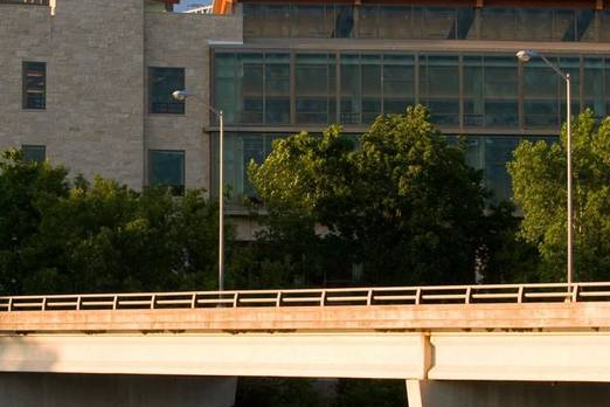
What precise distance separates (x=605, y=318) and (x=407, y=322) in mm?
6964

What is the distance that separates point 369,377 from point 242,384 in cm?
2614

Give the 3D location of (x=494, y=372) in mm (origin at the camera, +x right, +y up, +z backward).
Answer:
(5030, -4472, -49812)

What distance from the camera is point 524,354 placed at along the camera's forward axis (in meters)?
49.1

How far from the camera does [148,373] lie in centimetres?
6024

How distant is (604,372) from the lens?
4703 cm

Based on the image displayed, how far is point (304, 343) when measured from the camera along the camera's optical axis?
54.7m

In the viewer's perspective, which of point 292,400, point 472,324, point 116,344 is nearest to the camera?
point 472,324

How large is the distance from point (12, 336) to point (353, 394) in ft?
62.5

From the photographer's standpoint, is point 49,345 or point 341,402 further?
point 341,402

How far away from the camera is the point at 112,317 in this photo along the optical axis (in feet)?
197

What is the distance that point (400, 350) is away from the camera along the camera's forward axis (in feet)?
171

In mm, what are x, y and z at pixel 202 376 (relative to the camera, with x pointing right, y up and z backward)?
(-3436, -5791, -63199)

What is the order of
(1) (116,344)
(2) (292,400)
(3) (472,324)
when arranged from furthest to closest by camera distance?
(2) (292,400) > (1) (116,344) > (3) (472,324)

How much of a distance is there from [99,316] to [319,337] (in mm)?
9208

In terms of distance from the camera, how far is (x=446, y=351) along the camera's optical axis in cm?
5130

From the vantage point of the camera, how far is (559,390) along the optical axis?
176 feet

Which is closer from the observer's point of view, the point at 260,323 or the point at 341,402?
the point at 260,323

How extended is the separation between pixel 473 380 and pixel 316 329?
5067mm

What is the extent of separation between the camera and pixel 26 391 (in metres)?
67.2

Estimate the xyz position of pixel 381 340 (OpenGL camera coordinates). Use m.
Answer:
(2.14, -3.84, -52.68)

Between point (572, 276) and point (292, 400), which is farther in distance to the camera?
point (292, 400)

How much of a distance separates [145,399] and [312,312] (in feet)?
51.7
